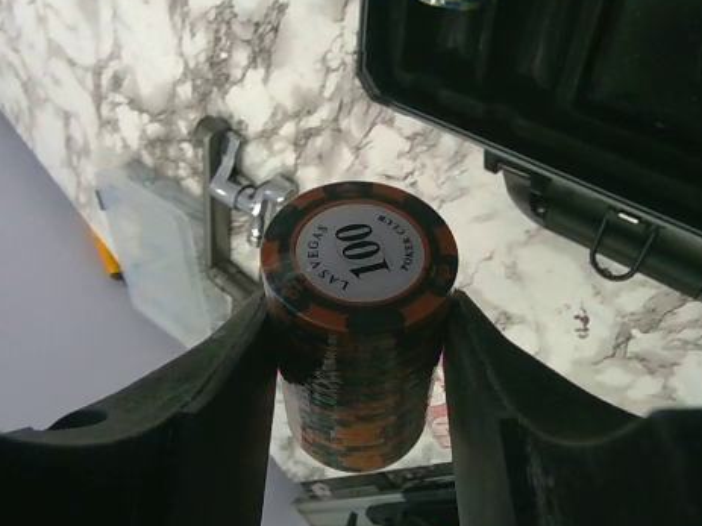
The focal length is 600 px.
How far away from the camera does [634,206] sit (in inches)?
10.11

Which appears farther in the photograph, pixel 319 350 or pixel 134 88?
pixel 134 88

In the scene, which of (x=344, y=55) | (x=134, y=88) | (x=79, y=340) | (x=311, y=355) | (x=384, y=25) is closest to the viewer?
(x=311, y=355)

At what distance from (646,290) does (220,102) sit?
358mm

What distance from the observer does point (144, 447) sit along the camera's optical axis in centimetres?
6.8

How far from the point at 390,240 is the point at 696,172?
201 millimetres

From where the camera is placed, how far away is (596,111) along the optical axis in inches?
10.98

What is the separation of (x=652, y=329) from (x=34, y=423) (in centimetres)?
73.3

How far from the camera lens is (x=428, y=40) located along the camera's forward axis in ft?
1.017

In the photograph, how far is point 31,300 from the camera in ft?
2.682

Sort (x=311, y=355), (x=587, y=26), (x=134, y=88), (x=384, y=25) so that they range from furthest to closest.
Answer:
(x=134, y=88), (x=384, y=25), (x=587, y=26), (x=311, y=355)

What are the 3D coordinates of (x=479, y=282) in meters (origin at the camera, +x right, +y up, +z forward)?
(0.091, -0.014, 0.416)

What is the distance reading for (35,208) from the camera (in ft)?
2.822

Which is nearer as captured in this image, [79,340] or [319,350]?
[319,350]

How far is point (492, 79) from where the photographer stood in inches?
11.72

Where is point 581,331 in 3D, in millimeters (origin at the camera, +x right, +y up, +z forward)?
(150, -44, 380)

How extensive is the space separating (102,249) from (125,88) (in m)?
0.355

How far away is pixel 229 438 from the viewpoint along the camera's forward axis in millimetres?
101

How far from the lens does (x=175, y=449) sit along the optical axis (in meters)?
0.076

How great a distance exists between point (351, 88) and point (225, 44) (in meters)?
0.125

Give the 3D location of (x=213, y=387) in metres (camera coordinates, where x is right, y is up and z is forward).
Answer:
(-0.021, -0.019, 0.092)

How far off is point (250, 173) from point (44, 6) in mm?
302

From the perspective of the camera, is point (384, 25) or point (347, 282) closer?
point (347, 282)
